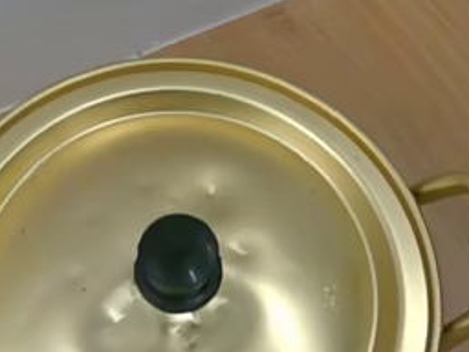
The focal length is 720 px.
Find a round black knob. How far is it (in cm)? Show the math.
Pixel: (178, 263)
Opposite edges: (134, 264), (220, 264)
Apparent span = 220 - 134 = 86 px
True span ≈ 2.5 cm
Depth = focal length * true span / apparent span = 720 * 2.5 / 86 = 20.9 cm
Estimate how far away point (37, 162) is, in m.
0.25
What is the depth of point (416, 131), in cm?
33.5
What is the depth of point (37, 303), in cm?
23.0
